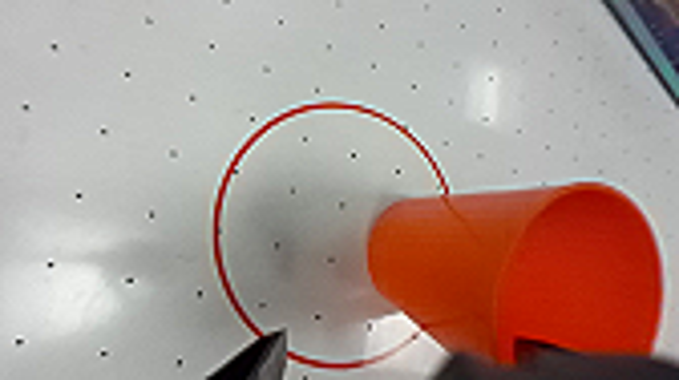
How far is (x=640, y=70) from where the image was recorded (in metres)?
0.299

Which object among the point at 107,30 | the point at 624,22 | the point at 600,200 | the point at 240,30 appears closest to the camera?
the point at 600,200

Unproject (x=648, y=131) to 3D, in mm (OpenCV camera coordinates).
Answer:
(245, -47, 290)

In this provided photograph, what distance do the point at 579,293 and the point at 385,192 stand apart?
0.302ft

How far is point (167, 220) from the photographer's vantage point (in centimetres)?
14.7

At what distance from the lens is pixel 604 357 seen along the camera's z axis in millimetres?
61

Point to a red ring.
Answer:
[329, 232]

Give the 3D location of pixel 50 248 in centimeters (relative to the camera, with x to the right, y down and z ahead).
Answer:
(-10.4, 2.1, 13.2)

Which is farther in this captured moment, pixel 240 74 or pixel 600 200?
pixel 240 74

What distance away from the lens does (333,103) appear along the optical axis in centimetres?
18.4

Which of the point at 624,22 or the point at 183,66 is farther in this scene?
the point at 624,22

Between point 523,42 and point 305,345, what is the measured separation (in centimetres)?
23.7

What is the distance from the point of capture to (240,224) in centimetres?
15.8

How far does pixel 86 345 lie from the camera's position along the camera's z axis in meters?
0.132

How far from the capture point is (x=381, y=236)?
17.0 centimetres

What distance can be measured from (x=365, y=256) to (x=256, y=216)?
0.184ft

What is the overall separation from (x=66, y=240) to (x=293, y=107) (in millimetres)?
105

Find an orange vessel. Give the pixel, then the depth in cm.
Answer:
[527,268], 15.8 cm

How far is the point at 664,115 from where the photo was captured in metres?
0.302
